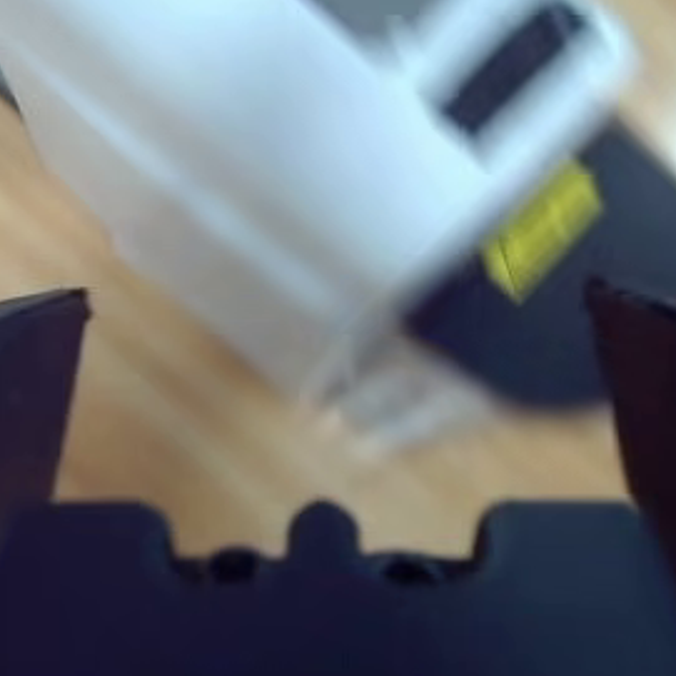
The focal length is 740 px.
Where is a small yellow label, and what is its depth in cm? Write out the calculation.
Location: (540, 233)
Endpoints: (521, 207), (565, 251)
Apparent size = √((565 − 521)² + (251 − 207)²) = 62 px
True size ≈ 1.9 cm
Depth = focal length × true size / apparent size = 740 × 1.9 / 62 = 22.7 cm
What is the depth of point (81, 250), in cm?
36.8
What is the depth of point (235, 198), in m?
0.21
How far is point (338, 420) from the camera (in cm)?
36.9
